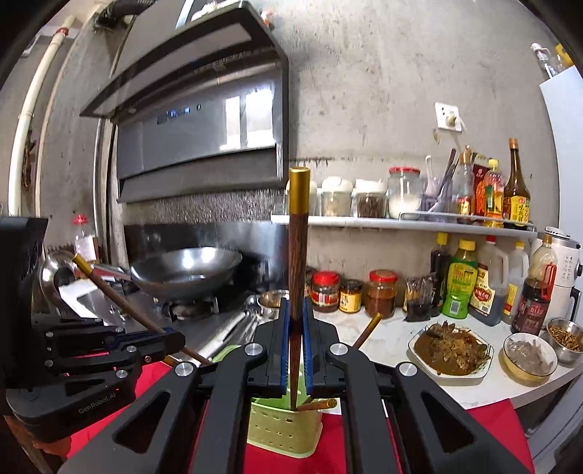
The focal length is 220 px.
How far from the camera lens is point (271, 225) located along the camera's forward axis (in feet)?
2.369

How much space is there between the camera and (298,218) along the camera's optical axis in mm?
79

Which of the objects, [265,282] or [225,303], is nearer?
[225,303]

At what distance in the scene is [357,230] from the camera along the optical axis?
2.149 feet

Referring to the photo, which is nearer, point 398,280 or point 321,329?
point 321,329

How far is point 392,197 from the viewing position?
52.4 cm

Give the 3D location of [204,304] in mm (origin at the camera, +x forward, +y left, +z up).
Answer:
(614, 265, -164)

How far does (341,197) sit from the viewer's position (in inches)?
21.60

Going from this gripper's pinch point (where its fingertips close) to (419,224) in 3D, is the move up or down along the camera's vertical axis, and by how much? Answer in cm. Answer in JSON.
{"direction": "up", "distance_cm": 9.5}

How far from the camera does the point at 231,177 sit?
692 millimetres

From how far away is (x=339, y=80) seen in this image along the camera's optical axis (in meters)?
0.555

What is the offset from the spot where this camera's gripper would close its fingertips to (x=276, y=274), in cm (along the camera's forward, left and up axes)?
(62.6, 6.0, -5.0)

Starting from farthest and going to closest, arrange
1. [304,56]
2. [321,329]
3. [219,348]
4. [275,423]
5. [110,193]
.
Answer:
1. [110,193]
2. [304,56]
3. [219,348]
4. [275,423]
5. [321,329]

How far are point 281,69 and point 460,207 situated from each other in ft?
2.157

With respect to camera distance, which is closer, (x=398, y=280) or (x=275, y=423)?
(x=275, y=423)

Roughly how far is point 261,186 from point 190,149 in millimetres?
318

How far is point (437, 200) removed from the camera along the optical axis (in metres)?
0.486

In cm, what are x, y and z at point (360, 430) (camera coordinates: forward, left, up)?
(4.1, -1.7, -4.6)

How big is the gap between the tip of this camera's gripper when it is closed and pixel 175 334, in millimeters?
98

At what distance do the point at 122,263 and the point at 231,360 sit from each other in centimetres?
138.8

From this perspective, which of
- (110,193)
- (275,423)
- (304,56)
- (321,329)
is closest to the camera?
(321,329)

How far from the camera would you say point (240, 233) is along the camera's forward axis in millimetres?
761

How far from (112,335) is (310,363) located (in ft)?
0.490

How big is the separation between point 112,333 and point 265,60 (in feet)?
2.491

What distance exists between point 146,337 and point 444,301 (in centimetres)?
73.5

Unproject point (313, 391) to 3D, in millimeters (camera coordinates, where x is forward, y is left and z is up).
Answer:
(64, -6, -48)

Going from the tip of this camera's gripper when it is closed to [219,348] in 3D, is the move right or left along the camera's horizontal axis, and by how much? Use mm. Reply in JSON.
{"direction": "left", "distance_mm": 180}
